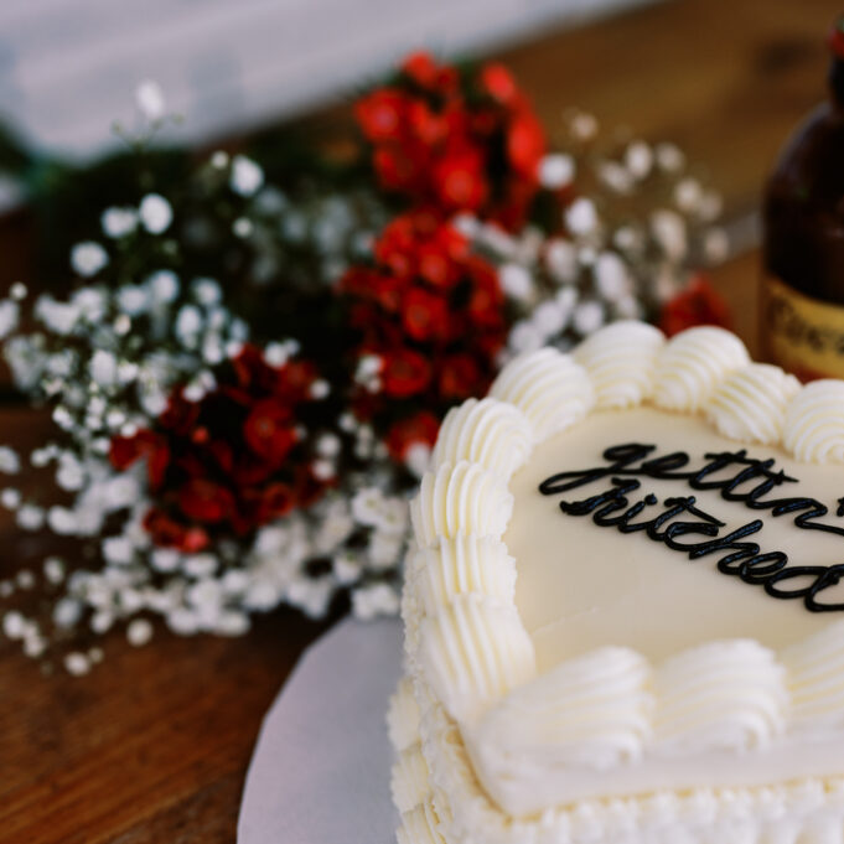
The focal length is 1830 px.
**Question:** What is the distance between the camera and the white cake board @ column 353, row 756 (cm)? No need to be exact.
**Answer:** 51

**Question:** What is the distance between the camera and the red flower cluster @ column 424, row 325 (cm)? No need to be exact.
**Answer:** 55

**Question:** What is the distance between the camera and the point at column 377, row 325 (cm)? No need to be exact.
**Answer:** 56

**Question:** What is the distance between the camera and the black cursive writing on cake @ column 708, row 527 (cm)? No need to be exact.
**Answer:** 47

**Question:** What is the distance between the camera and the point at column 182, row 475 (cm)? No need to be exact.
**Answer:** 55

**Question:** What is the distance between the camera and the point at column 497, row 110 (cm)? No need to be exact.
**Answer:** 63

